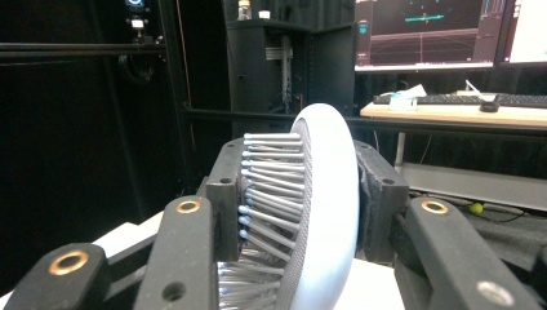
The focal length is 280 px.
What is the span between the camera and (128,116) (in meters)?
1.293

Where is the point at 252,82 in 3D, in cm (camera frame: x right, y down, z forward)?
(-11.3, -39.6, 152.9)

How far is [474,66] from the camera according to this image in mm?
1239

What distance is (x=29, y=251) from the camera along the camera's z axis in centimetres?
100.8

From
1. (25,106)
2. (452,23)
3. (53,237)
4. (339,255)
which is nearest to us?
(339,255)

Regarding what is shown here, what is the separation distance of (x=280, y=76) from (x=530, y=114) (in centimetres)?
136.2

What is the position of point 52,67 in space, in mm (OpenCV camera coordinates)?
(-791, -312, 997)

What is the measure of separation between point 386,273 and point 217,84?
1.166 metres

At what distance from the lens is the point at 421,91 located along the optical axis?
108.3 centimetres

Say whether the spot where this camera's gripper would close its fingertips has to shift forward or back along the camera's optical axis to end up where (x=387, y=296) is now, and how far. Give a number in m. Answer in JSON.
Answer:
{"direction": "forward", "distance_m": 0.256}

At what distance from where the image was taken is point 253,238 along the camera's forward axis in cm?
8.4

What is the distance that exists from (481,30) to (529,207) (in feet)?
2.779

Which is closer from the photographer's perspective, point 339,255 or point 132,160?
point 339,255

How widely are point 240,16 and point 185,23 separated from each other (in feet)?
2.011

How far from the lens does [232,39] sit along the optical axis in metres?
1.460

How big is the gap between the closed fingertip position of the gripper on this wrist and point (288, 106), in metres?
1.940

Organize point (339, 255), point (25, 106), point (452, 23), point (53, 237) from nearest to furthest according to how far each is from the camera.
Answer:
point (339, 255)
point (25, 106)
point (53, 237)
point (452, 23)

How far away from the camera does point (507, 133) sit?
81.4 cm

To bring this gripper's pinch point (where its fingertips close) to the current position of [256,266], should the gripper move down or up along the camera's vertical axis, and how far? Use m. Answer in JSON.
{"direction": "down", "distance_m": 0.029}

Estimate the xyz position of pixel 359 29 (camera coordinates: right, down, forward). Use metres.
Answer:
(0.420, -0.611, 1.357)

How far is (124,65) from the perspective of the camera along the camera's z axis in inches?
47.52

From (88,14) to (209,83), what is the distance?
1.763 ft

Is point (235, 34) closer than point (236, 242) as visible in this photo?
No

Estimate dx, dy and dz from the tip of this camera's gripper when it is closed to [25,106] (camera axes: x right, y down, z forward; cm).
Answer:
(-84.7, -17.0, 82.9)

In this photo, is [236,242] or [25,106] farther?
[25,106]

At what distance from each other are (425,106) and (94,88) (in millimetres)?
1364

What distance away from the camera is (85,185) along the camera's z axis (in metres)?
1.166
